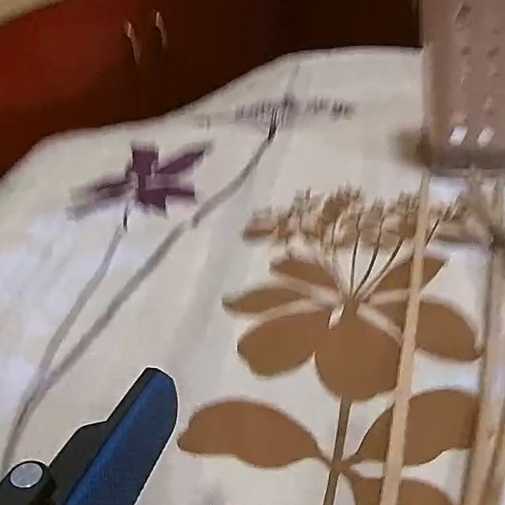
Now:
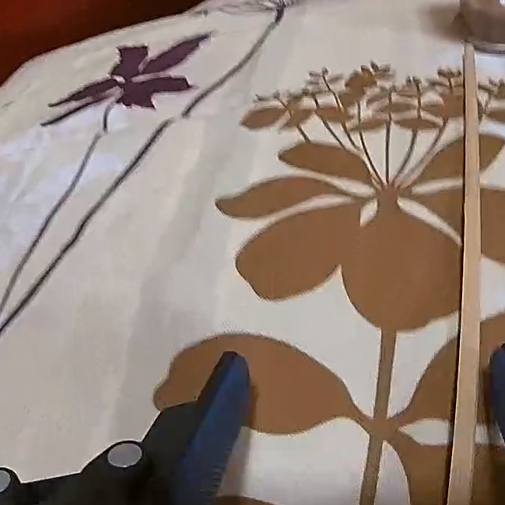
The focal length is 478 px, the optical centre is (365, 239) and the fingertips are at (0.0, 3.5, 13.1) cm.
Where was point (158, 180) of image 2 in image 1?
[175, 278]
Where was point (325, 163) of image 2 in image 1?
[305, 275]
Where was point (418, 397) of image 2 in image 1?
[364, 446]
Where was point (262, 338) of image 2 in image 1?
[257, 403]
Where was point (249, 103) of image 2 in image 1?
[246, 218]
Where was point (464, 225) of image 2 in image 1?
[404, 326]
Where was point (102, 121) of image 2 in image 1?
[122, 219]
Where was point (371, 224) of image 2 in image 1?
[337, 325]
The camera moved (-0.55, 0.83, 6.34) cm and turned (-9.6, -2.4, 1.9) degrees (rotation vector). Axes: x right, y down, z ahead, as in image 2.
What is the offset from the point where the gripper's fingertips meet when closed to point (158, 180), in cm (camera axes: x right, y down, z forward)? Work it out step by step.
Match in image 1: (175, 278)
Lens distortion: noticeable, but triangulation still works here
With the camera's turn undone = (175, 278) rotated by (9.6, 2.4, -1.9) degrees = (198, 204)
Disparity in x = 198 - 158 = 40 px
Pixels from centre = 198 - 365 = -167 px
Depth = (focal length · move right - pixels from centre · move ahead) / disparity = (478 · (-0.55) - (-167) · 6.34) / 40 = (-262.9 - (-1058.78)) / 40 = 795.88 / 40 = 19.9 cm
Right of the camera ≈ -9.3 cm
Down from the camera ≈ -2.6 cm
Offset = (right, down, depth) - fingertips = (-9.3, -2.6, 19.9) - (0.0, 3.5, 13.1) = (-9.3, -6.1, 6.8) cm
Between the fingers? no
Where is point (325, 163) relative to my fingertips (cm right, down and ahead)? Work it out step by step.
Match in image 1: (305, 275)
Lens distortion: small
With the camera's turn undone = (305, 275) rotated by (9.6, 2.4, -1.9) degrees = (325, 196)
Disparity in y = 196 - 163 = 33 px
Pixels from centre = 196 - 239 = -43 px
Depth = (focal length · move down - pixels from centre · move ahead) / disparity = (478 · 0.83 - (-43) · 6.34) / 33 = (396.74 - (-272.62)) / 33 = 669.36 / 33 = 20.3 cm
Right of the camera = (x - centre x) · depth / focal length = (325 - 365) · 20.3 / 478 = -1.7 cm
Down from the camera = (y - centre y) · depth / focal length = (163 - 239) · 20.3 / 478 = -3.2 cm
Offset = (right, down, depth) - fingertips = (-1.7, -3.2, 20.3) - (0.0, 3.5, 13.1) = (-1.7, -6.7, 7.2) cm
Between the fingers? no
